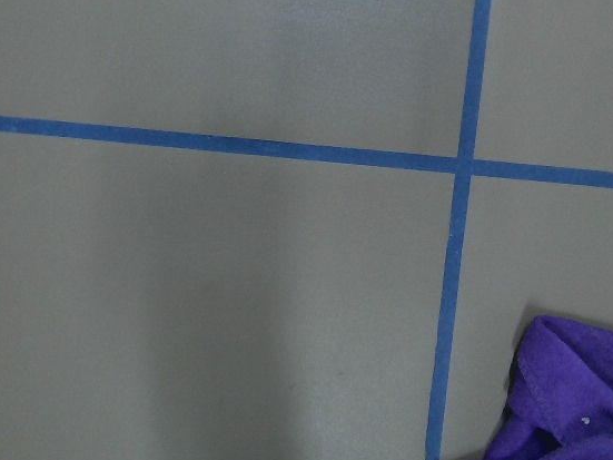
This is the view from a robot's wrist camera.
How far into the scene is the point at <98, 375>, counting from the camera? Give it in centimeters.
33.4 centimetres.
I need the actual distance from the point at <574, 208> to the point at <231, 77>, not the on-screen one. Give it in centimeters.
22.8 centimetres.
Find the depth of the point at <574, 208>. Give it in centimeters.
32.1 centimetres.
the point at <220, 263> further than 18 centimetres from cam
Yes.
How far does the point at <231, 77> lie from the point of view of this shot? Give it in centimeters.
32.2 centimetres.
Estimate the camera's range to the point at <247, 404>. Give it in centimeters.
33.2 centimetres.
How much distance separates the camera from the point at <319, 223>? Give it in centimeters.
32.5 centimetres.
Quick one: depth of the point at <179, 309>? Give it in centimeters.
33.0 centimetres.
